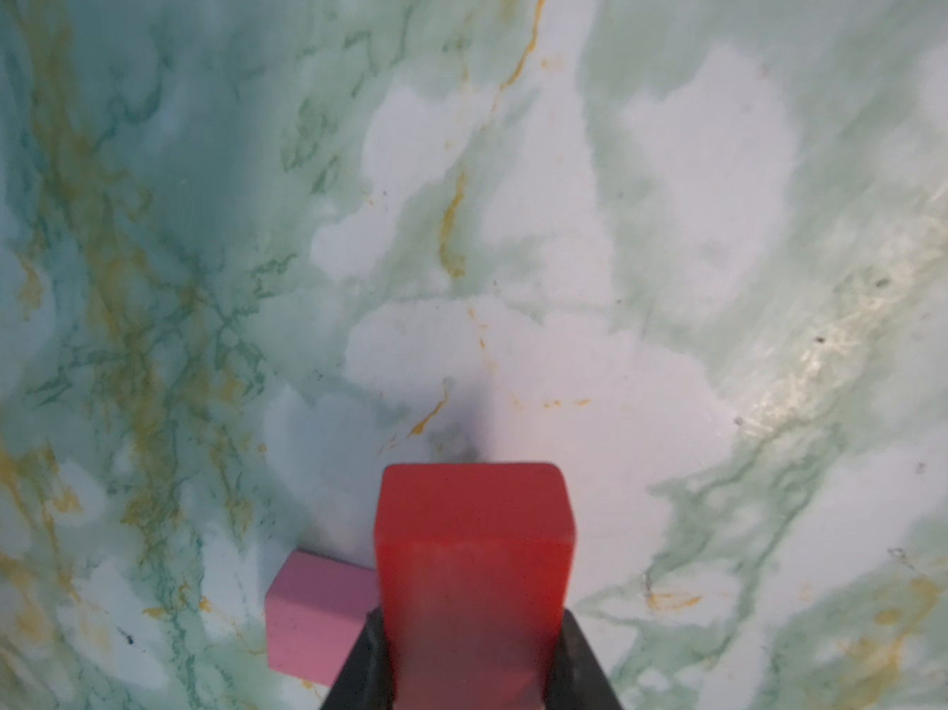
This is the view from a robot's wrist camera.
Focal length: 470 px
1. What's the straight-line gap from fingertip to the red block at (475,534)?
About 3.7cm.
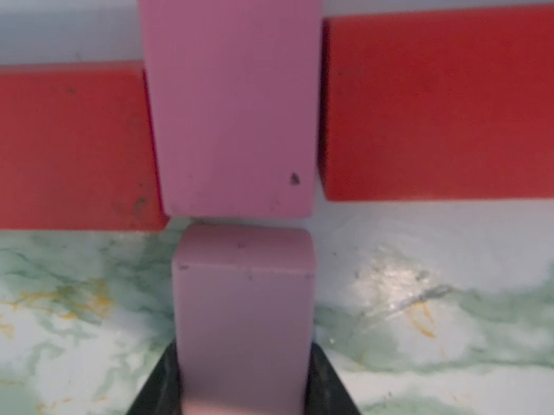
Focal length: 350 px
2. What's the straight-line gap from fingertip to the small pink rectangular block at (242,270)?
About 3.8cm.
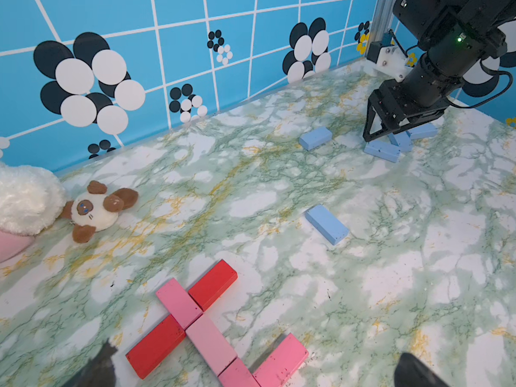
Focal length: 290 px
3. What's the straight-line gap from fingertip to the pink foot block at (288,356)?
About 25.1cm.
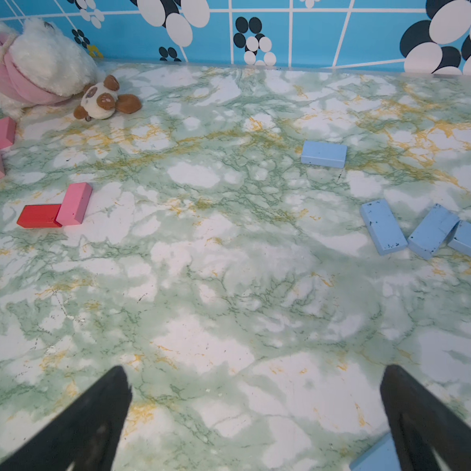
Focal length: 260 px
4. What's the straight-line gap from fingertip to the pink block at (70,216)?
About 37.4cm.
